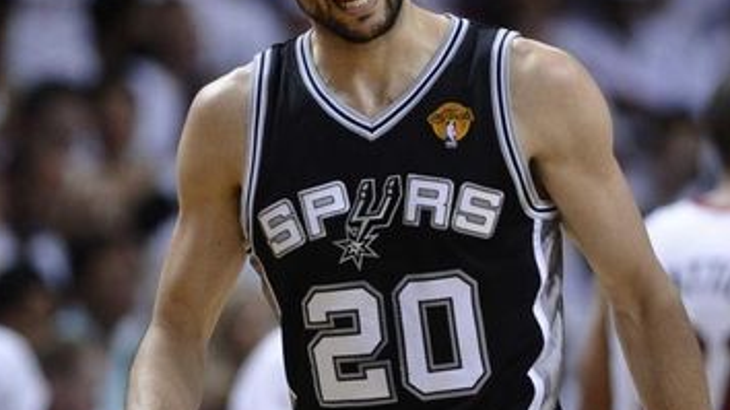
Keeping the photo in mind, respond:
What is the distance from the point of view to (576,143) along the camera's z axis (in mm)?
11629

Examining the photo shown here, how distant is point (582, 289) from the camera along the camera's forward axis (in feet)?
90.6

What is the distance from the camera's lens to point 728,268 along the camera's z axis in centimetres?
1606

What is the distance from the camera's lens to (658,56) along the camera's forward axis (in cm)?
3230

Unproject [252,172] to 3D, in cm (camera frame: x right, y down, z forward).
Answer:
(-25, -7, 1194)

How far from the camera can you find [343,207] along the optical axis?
38.5 ft

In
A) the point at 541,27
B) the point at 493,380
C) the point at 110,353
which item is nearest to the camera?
the point at 493,380

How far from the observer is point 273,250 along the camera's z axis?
1189cm

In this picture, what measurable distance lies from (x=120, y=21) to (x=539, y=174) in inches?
615

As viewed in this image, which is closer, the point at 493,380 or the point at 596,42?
the point at 493,380

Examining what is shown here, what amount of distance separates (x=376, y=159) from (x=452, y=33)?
0.45 m

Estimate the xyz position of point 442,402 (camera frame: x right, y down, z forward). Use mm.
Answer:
(167, 427, 11555)

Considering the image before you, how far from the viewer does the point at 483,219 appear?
11.7 metres

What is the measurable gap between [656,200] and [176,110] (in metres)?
3.17

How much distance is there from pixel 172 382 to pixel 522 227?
3.06ft

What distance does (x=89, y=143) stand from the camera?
25478mm

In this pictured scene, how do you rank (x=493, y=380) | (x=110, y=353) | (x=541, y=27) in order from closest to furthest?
(x=493, y=380)
(x=110, y=353)
(x=541, y=27)

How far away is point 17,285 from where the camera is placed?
22.3 metres

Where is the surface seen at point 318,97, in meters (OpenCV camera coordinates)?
(-0.10, -0.24, 11.98)

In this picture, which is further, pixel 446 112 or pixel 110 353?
pixel 110 353

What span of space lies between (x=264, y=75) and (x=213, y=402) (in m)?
10.6

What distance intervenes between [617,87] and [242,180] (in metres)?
19.3
